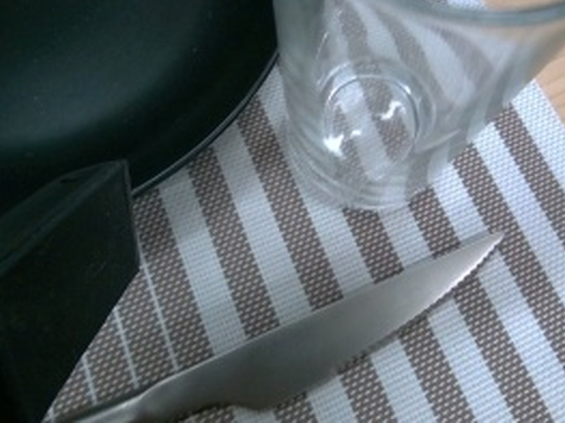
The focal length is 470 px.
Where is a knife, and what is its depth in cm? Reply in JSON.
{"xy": [293, 353], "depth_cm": 14.4}
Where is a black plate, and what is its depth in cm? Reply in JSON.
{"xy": [24, 46], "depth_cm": 17.2}
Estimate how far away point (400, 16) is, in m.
0.063
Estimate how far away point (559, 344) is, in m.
0.153
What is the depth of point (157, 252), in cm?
15.6
